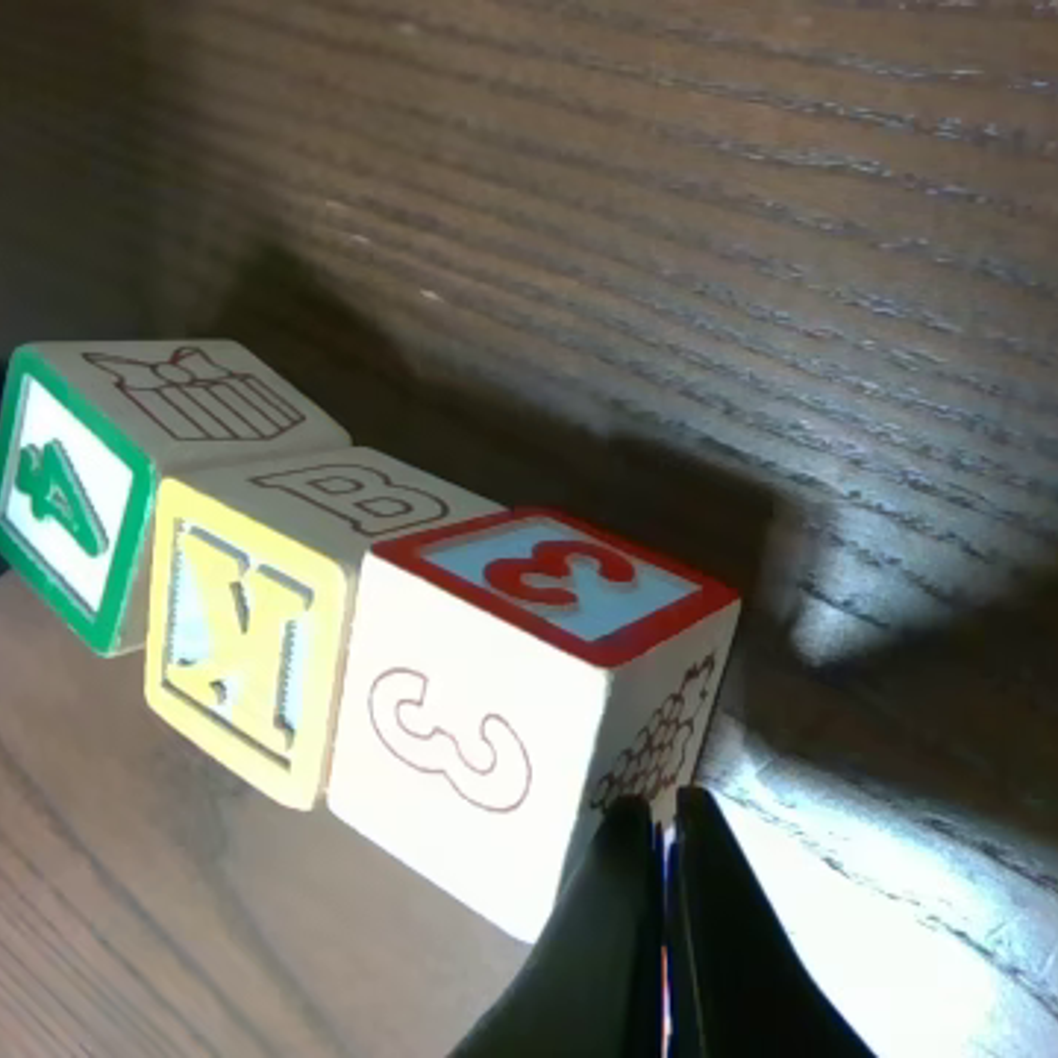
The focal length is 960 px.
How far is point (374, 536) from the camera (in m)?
0.099
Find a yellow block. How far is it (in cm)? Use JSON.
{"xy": [248, 589], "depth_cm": 9.9}
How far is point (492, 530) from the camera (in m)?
0.103
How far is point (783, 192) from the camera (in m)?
0.097
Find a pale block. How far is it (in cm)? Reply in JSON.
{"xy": [265, 527], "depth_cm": 9.7}
